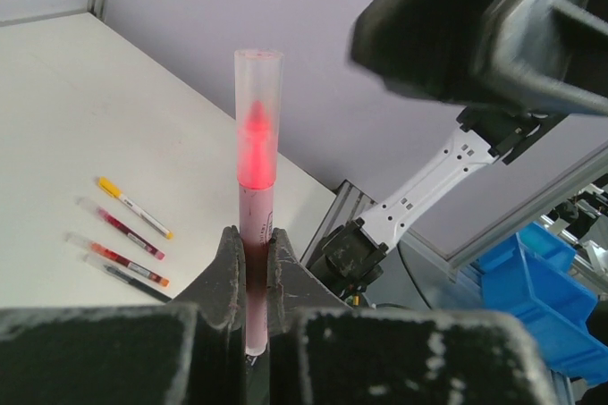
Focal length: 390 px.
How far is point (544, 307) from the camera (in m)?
0.684
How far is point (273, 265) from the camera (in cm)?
10.6
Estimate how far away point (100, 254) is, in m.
0.506
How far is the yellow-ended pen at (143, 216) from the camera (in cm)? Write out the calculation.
True size: about 14.2 cm
Edges: (98, 178), (169, 238)
Size in pixels = sqrt((169 - 98)^2 + (238 - 178)^2) = 93 px
Distance = focal length * true size / size in pixels = 390 * 14.2 / 93 = 59.5 cm
